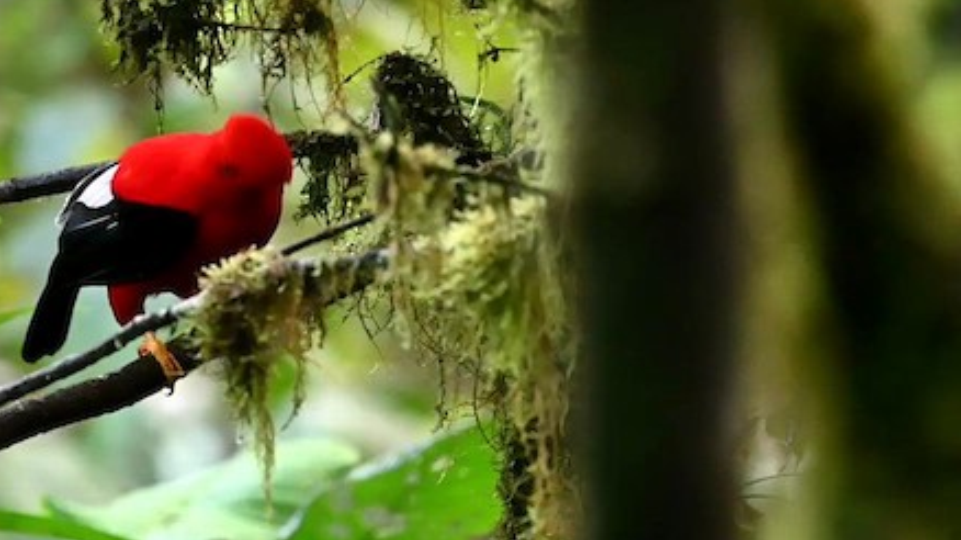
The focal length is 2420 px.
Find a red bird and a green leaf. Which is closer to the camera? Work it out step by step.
Red bird: at (163, 222), depth ≈ 201.5 cm
Green leaf: at (196, 516), depth ≈ 263.8 cm
Depths: 201.5 < 263.8
Closer to the camera: red bird
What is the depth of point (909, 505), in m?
1.083
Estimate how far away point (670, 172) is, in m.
0.993
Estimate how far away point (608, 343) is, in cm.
100.4
